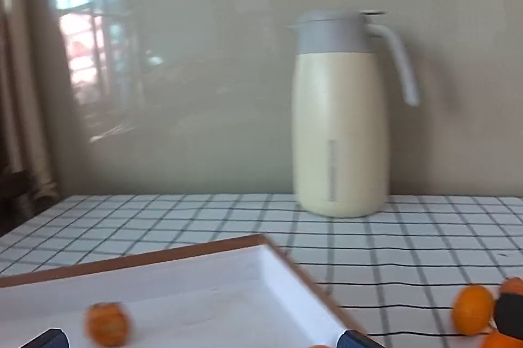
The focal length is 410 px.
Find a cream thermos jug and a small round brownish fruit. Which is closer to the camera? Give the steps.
Cream thermos jug: pixel (339, 98), depth ~ 47.2 cm
Small round brownish fruit: pixel (108, 327), depth ~ 30.1 cm
Compare the depths: 30.1 < 47.2
Answer: small round brownish fruit
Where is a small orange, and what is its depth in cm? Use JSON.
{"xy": [472, 305], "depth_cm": 25.6}
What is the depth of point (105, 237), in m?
0.55
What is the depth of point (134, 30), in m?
0.65
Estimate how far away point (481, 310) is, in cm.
25.1
